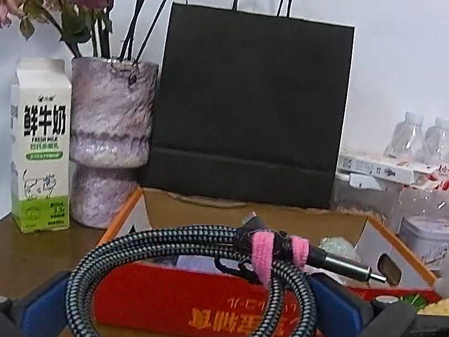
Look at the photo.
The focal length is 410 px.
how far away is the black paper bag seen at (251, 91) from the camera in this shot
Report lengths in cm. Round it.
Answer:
54cm or so.
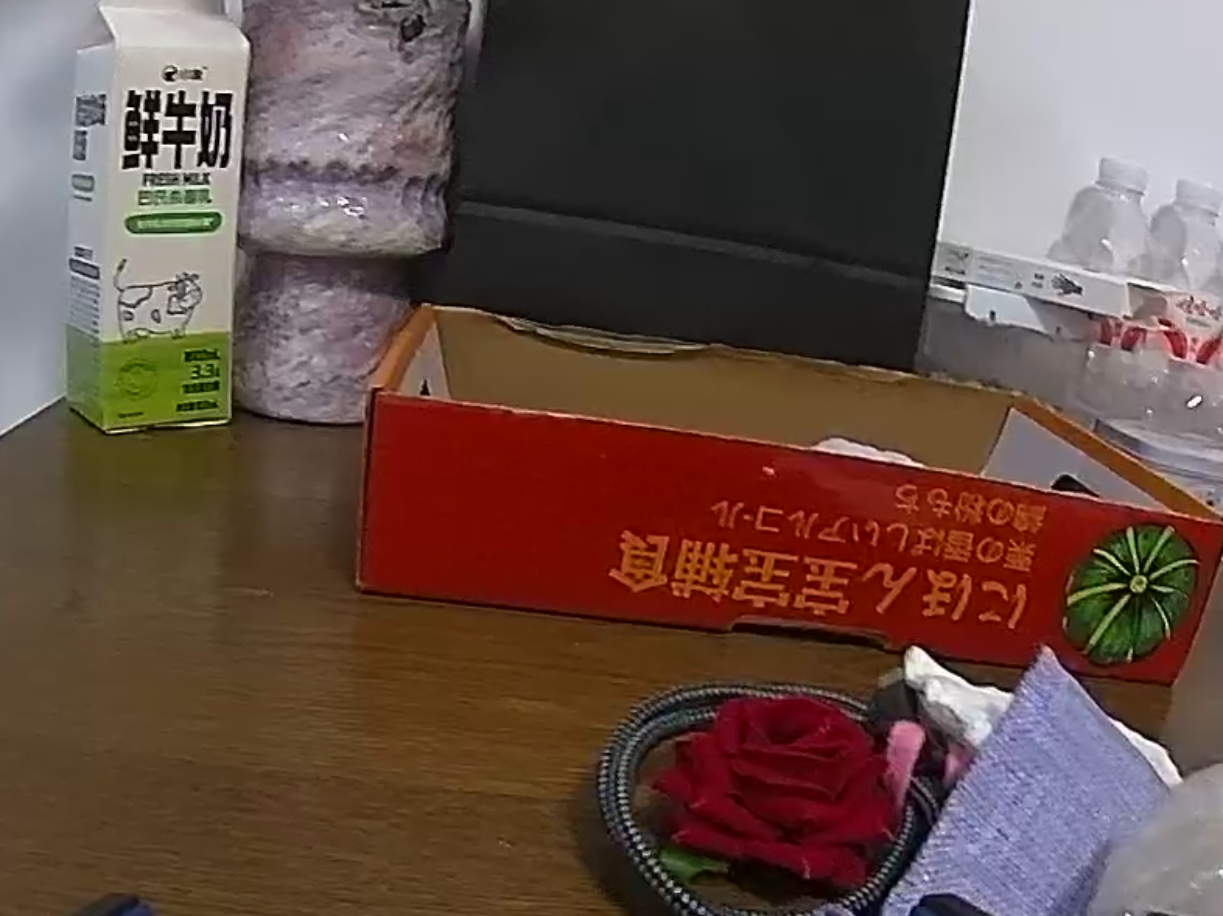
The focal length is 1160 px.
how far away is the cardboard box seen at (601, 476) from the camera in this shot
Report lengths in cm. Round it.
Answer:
38cm or so.
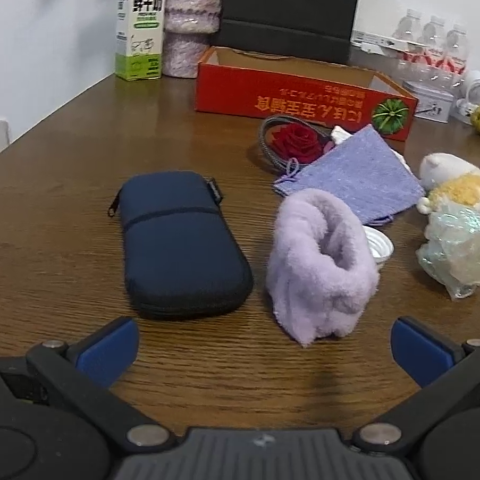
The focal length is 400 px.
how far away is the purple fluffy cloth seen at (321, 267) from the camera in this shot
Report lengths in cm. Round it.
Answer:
19cm or so.
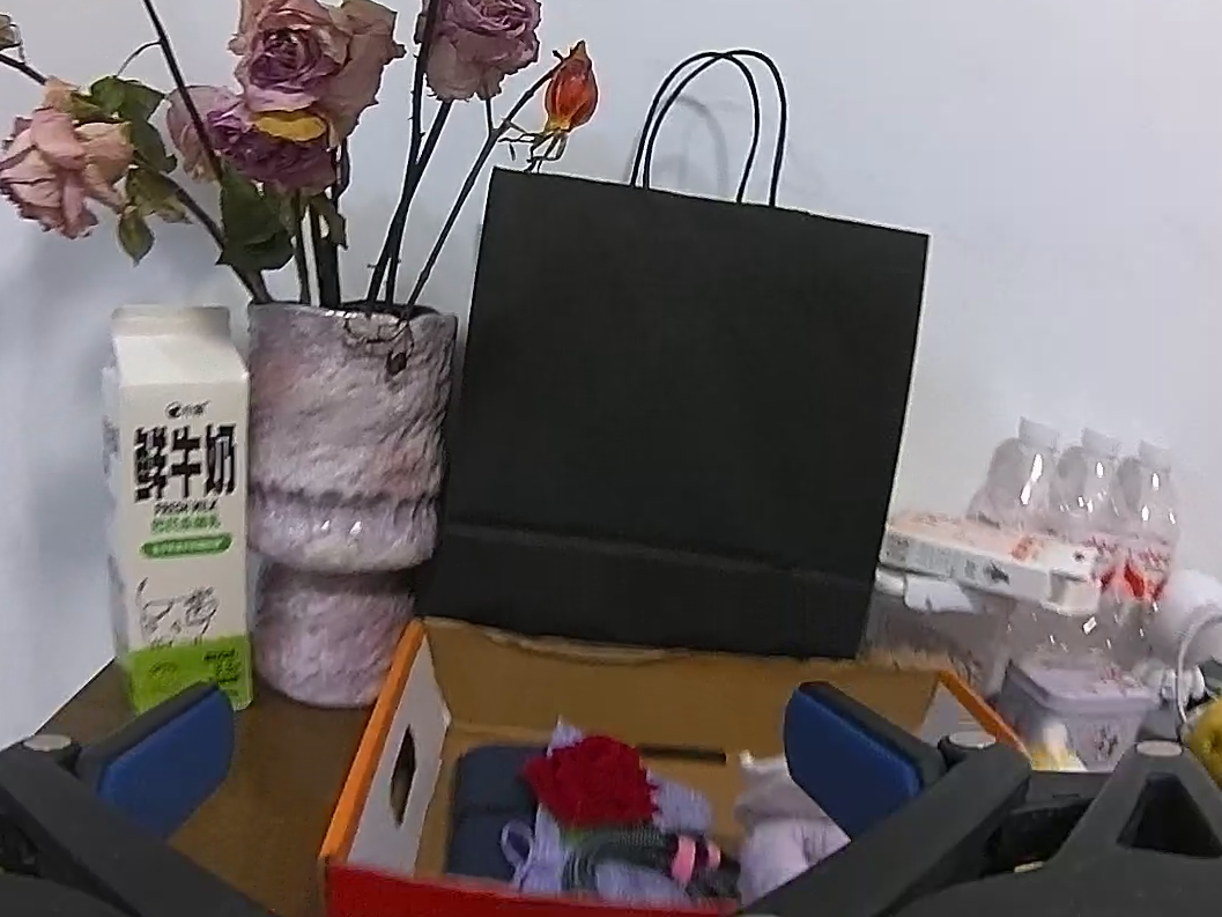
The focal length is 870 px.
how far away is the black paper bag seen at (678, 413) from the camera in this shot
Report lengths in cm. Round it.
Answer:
47cm or so.
